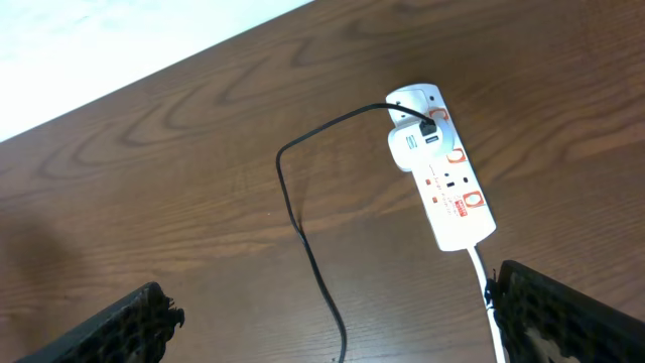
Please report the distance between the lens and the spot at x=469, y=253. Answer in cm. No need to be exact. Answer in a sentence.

In camera coordinates, the spot at x=469, y=253 has a depth of 38 cm.

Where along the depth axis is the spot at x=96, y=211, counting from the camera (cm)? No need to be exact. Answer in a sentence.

Along the camera's viewing axis, the spot at x=96, y=211 is 55 cm out.

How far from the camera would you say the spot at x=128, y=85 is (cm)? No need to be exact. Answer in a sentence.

The distance from the camera to the spot at x=128, y=85 is 59 cm.

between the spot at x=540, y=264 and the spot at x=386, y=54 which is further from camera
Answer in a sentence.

Depth comparison of the spot at x=540, y=264 and the spot at x=386, y=54: the farther is the spot at x=386, y=54.

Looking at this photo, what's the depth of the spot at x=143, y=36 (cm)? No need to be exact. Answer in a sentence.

The spot at x=143, y=36 sits 50 cm from the camera.

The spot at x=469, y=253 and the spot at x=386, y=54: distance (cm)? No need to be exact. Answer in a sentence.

The distance from the spot at x=469, y=253 to the spot at x=386, y=54 is 29 cm.

